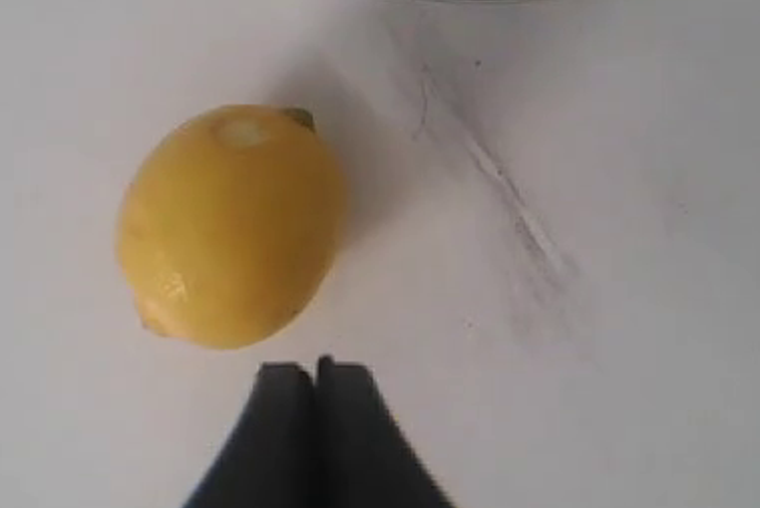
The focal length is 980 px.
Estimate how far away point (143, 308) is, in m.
0.25
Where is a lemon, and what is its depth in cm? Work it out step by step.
Location: (231, 227)
Edge pixels: (123, 271), (345, 182)
Apparent size = sqrt((345 - 123)^2 + (271 - 182)^2) = 239 px
Actual size: about 6.0 cm
Distance = focal length * actual size / apparent size = 980 * 6.0 / 239 = 24.6 cm
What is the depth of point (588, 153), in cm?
27.5
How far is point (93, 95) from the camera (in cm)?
30.2
